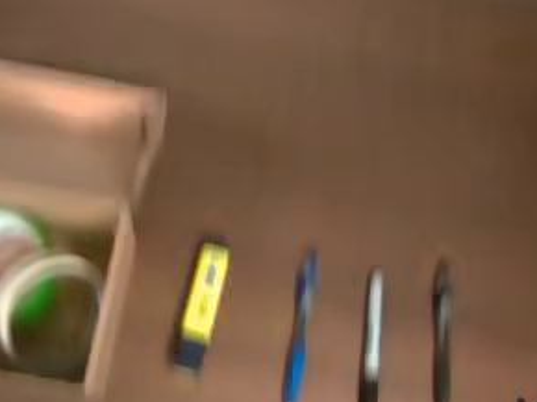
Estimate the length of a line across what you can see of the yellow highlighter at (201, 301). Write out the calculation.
Actual span ≈ 11.5 cm
Edge pixels: (186, 369), (216, 239)
Span in pixels = sqrt((216 - 186)^2 + (369 - 239)^2) = 133 px
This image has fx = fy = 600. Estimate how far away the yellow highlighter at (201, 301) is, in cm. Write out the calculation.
Depth = focal length * actual span / span in pixels = 600 * 11.5 / 133 = 51.9 cm
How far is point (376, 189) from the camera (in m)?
0.583
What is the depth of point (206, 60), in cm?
61.0
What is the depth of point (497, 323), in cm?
55.3
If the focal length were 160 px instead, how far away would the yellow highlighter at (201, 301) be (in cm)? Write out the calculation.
Depth = focal length * actual span / span in pixels = 160 * 11.5 / 133 = 13.8 cm
